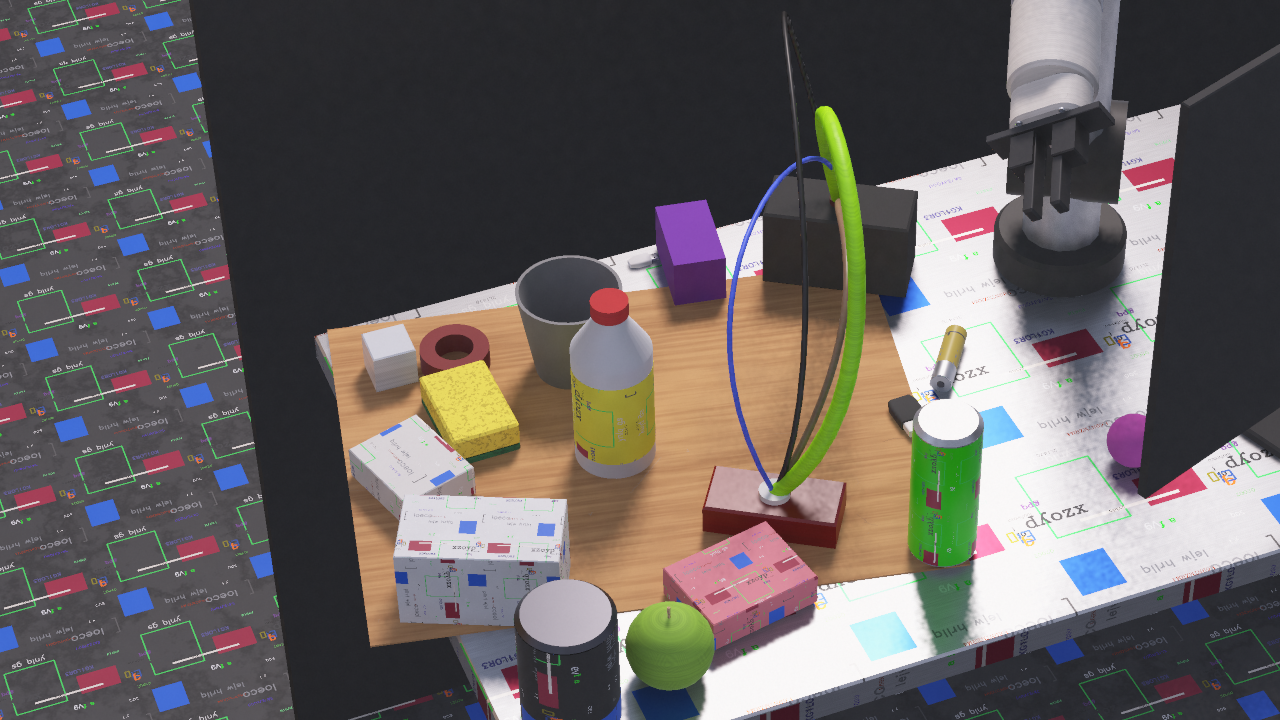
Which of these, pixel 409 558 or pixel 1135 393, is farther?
pixel 1135 393

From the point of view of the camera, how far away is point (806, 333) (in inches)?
94.10

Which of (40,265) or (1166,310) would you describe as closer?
(1166,310)

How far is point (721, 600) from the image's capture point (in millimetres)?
2351

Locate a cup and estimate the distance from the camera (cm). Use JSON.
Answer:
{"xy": [559, 309], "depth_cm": 259.6}

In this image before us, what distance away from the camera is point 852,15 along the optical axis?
3.003 m

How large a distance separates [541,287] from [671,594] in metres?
0.324

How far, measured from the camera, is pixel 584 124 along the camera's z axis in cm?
296.5

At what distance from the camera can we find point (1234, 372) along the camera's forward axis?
2.326 metres

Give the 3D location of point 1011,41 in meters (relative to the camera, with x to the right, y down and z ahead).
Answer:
(0.264, -0.227, 2.232)

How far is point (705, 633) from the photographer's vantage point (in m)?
2.300

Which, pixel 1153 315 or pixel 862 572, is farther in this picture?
pixel 1153 315

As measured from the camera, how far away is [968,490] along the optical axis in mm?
2357

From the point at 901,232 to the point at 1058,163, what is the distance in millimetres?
440

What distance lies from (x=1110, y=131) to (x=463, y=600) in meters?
0.665

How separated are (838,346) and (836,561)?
0.546ft

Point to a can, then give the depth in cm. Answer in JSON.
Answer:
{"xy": [568, 653], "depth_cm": 221.1}

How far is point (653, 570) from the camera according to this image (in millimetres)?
2416

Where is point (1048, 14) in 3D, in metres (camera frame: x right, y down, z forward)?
(0.289, -0.244, 2.216)
